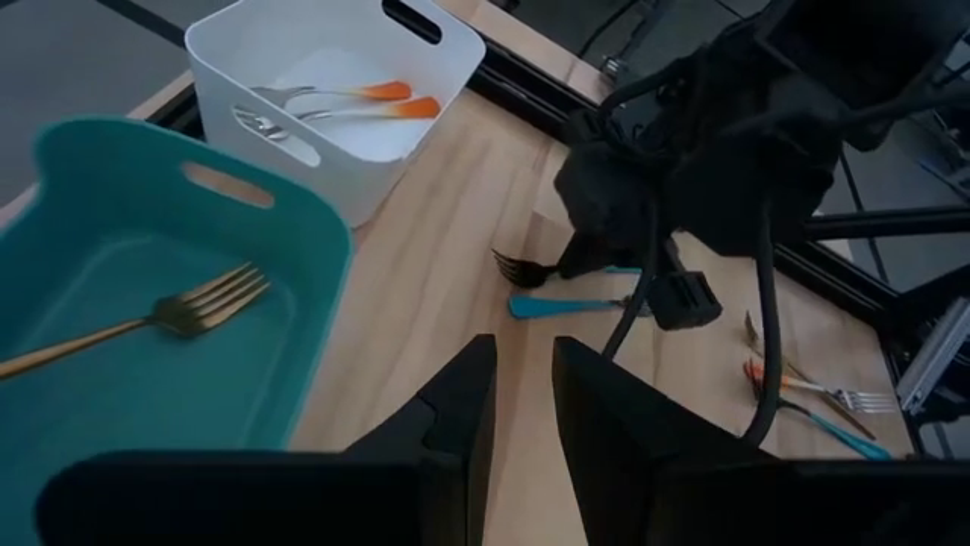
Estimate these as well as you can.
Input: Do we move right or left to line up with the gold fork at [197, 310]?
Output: Left, I think.
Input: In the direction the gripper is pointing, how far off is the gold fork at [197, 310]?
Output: 6in or so.
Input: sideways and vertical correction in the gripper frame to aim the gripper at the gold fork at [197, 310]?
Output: Move 7in left and 2in down.
